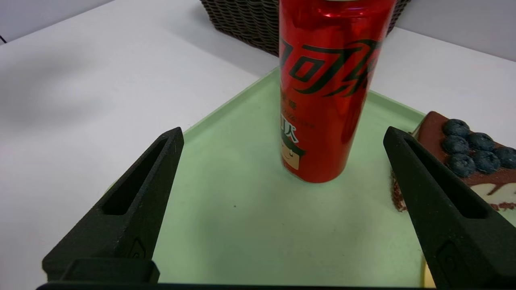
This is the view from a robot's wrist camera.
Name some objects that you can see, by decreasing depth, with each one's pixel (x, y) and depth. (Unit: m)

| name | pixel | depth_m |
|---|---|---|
| dark brown wicker basket | [255, 23] | 0.315 |
| green tray | [234, 214] | 0.209 |
| chocolate blueberry cake slice | [487, 166] | 0.167 |
| red soda can | [329, 50] | 0.124 |

